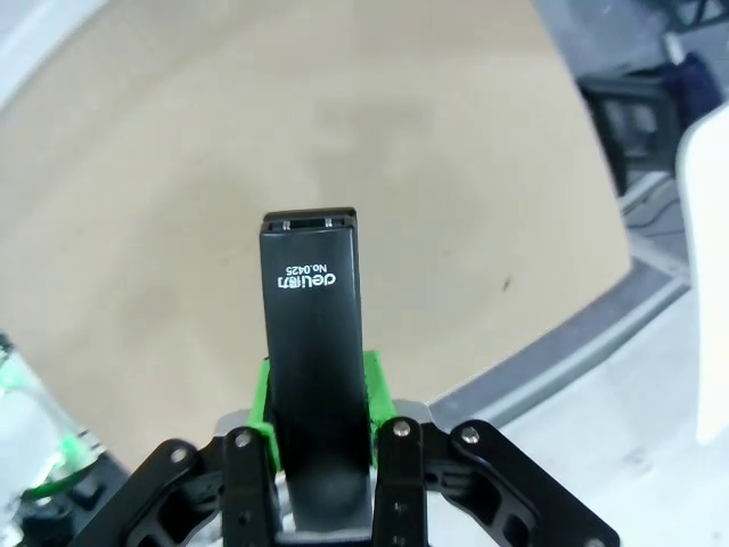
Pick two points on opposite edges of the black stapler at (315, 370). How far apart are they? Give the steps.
Real size ~ 2.7 cm
Edges: (270, 373), (363, 367)
Size in pixels = sqrt((363 - 270)**2 + (373 - 367)**2) = 93 px
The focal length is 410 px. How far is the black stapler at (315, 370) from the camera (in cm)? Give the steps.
Distance from the camera = focal length * real size / size in pixels = 410 * 2.7 / 93 = 11.9 cm
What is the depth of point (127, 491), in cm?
8.0
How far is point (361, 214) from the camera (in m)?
0.32
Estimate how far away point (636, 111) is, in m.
1.20
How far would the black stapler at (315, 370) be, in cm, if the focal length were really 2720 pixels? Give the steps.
Distance from the camera = focal length * real size / size in pixels = 2720 * 2.7 / 93 = 79.0 cm
